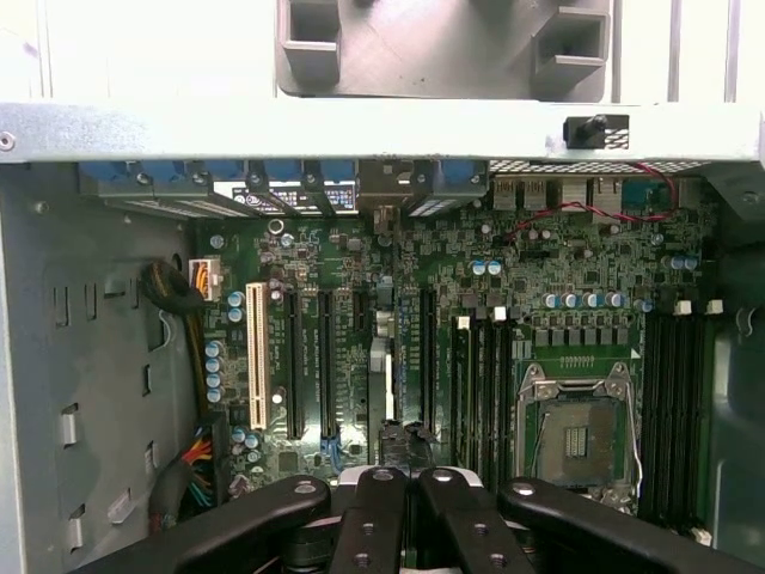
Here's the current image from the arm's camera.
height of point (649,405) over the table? 0.0 centimetres
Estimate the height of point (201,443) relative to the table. 2.3 centimetres
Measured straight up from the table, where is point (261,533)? 19.5 centimetres
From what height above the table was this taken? 28.9 centimetres
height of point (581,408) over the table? 0.0 centimetres
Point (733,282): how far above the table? 1.8 centimetres
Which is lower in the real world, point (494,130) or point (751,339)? point (751,339)
